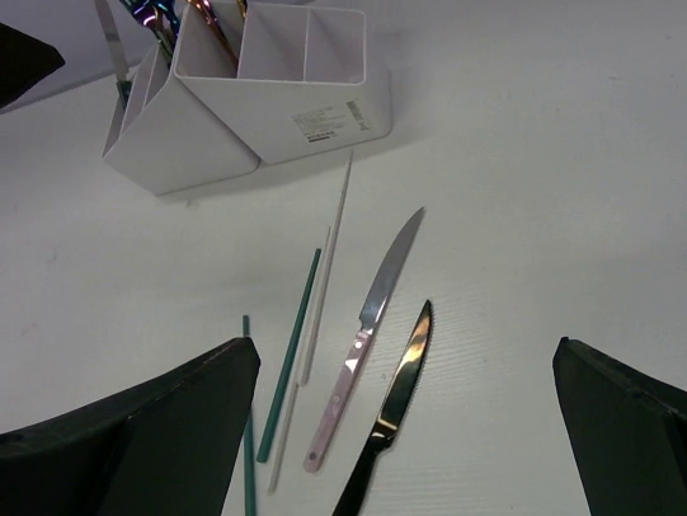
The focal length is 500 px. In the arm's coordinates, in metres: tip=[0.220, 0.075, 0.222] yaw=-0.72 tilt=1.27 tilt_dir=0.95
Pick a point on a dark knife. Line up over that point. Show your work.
Dark knife: at (394, 409)
Where the gripper would land: (507, 430)
Offset right in the picture ≈ -0.083 m
Offset up in the picture ≈ 0.017 m
Picture right, in the arm's axes = (cos(yaw), sin(yaw)) = (cos(-0.72), sin(-0.72)) = (0.752, -0.659)
Picture up, in the arm's axes = (-sin(yaw), cos(yaw)) = (0.659, 0.752)
Move = offset right · picture right + offset up · picture up = -0.083 · (0.752, -0.659) + 0.017 · (0.659, 0.752) = (-0.051, 0.067) m
Target = tip + move = (0.220, 0.075) + (-0.051, 0.067) = (0.169, 0.142) m
Distance to move = √((-0.051)² + 0.067²) = 0.084 m
Lined up already (within 0.02 m)? 0.084 ≥ 0.02, so no
